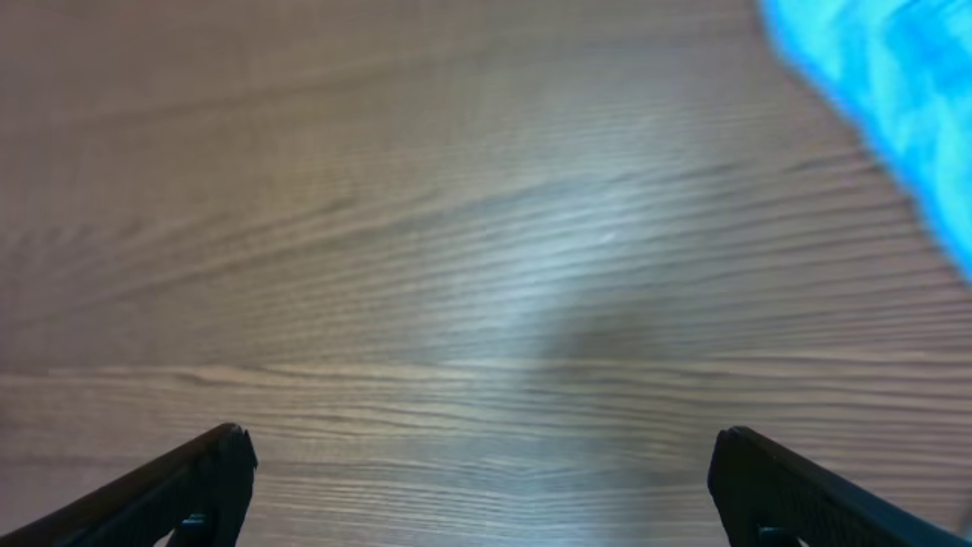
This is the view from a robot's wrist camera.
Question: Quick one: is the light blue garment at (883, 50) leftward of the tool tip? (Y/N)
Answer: N.

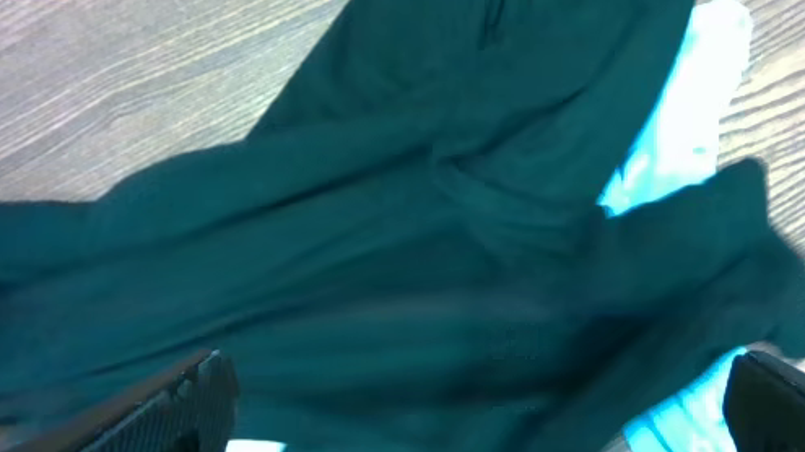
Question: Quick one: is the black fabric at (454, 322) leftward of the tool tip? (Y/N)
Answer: Y.

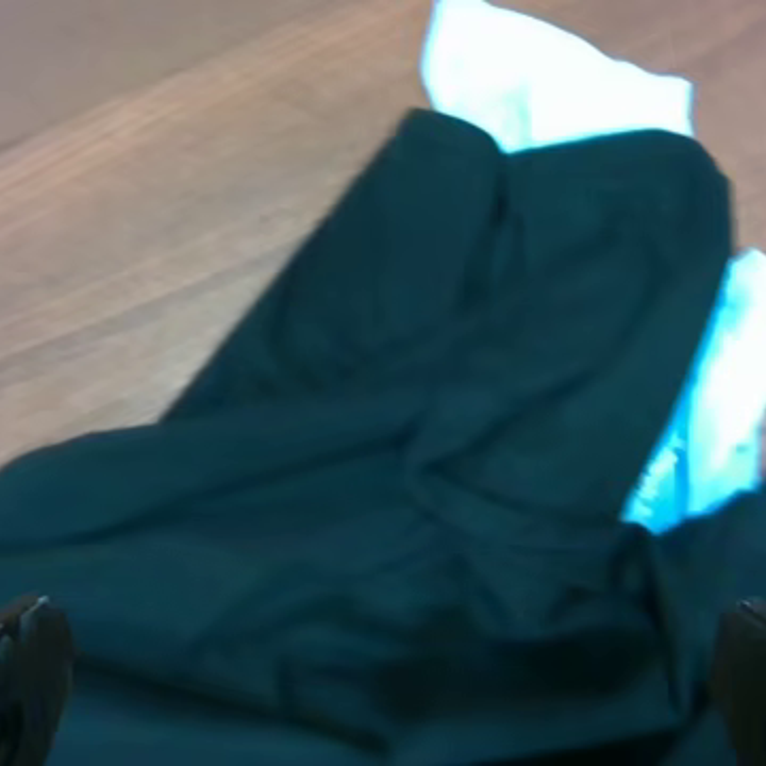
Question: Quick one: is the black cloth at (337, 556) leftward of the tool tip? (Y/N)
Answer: Y.

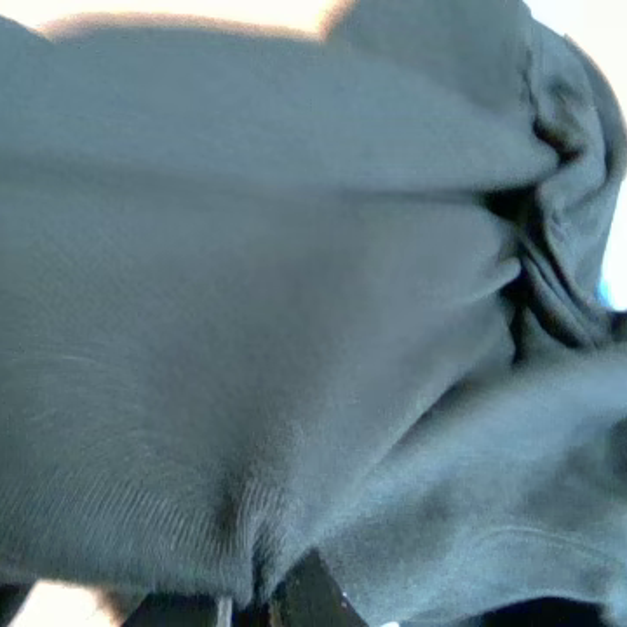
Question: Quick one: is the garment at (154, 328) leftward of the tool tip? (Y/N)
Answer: Y.

